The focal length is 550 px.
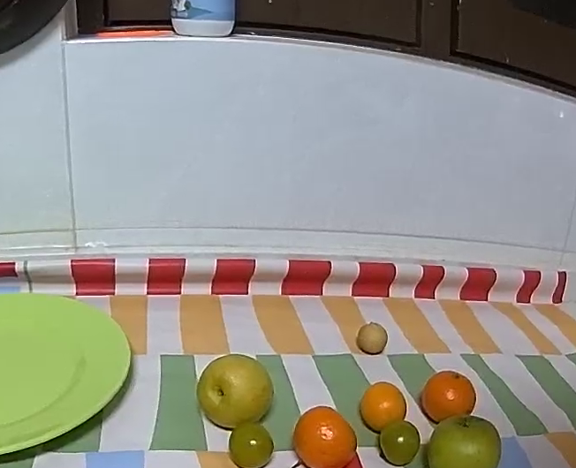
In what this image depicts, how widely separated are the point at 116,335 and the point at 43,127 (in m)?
0.214

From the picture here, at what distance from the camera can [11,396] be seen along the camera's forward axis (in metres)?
0.337

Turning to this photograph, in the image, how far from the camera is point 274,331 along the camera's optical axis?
48.4 cm

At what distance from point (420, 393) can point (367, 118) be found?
26.9cm

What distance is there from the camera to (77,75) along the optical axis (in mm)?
461

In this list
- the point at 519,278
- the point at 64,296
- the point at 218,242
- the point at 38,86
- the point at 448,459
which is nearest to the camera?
the point at 448,459

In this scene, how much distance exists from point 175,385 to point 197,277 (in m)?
0.160

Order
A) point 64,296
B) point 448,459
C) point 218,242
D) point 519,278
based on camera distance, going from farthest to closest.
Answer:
point 519,278, point 218,242, point 64,296, point 448,459

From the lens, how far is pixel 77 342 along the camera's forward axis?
1.330 feet

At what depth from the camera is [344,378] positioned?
428 millimetres

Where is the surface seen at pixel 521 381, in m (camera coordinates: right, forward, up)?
(0.224, 0.462, -0.120)

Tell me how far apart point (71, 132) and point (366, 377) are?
0.341 metres

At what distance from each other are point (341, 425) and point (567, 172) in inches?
19.26

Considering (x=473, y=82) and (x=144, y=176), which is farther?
(x=473, y=82)

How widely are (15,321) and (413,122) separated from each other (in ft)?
1.433

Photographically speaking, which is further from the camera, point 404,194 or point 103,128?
point 404,194

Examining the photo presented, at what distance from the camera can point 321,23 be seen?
0.570 metres

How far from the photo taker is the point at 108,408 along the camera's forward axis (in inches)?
13.67

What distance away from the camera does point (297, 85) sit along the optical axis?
51.5 cm

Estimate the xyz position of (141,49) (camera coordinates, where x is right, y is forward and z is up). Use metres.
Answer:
(-0.122, 0.469, 0.173)

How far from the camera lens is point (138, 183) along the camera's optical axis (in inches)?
20.07

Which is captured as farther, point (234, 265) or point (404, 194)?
point (404, 194)

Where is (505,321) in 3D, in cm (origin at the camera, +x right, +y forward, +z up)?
(24.9, 57.5, -8.3)
